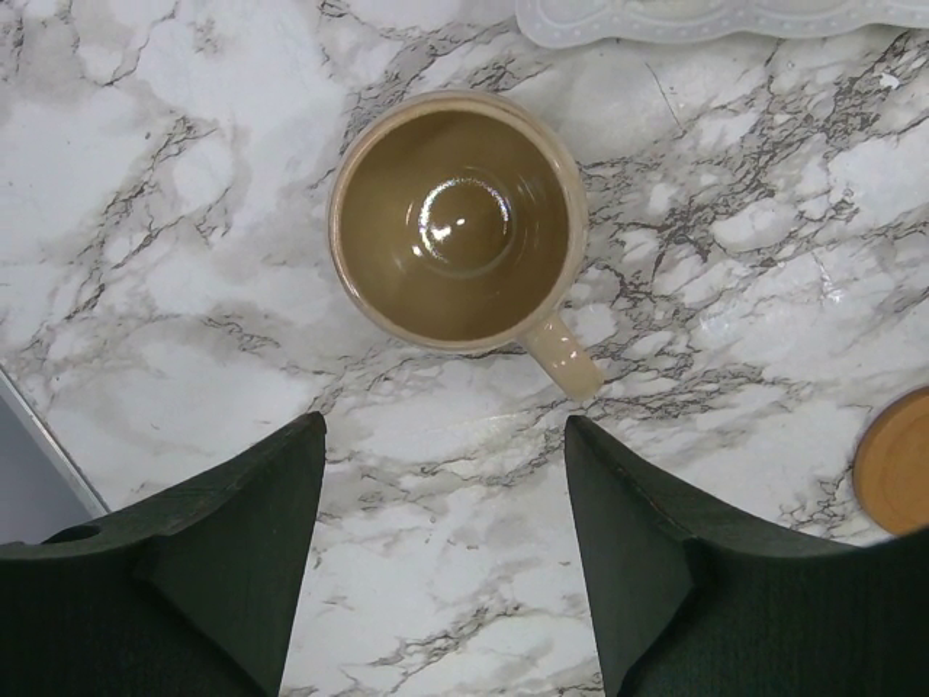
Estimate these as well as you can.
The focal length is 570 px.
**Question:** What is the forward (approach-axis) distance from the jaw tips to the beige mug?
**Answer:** The beige mug: 14.7 centimeters.

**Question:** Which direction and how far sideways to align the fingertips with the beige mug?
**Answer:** Roughly 0.2 centimeters to the right.

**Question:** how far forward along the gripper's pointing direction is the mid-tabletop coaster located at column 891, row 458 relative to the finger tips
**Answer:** About 6.8 centimeters along the axis.

